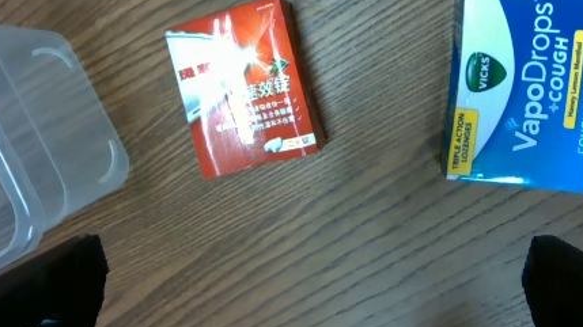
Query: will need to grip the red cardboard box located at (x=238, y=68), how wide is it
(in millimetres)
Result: Best guess: 70 mm.
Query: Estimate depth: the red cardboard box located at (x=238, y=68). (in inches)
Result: Roughly 9.4 in.
